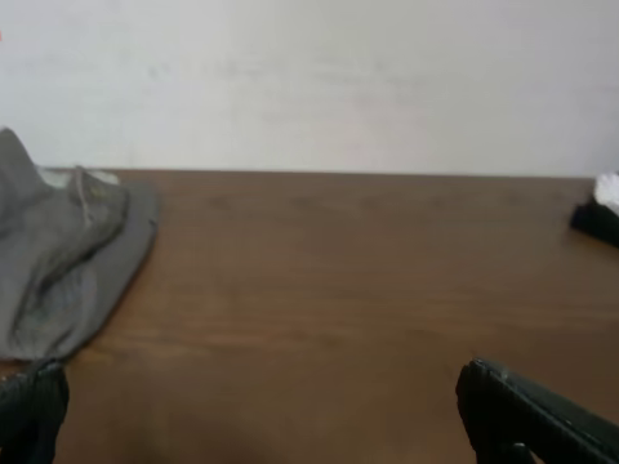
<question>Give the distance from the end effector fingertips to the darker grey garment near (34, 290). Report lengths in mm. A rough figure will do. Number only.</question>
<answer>260</answer>
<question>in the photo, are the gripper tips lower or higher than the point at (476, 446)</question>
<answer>higher</answer>
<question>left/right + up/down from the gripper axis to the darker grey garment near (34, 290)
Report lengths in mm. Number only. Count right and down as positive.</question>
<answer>-165, 96</answer>
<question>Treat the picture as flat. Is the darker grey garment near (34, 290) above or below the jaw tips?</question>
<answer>above</answer>
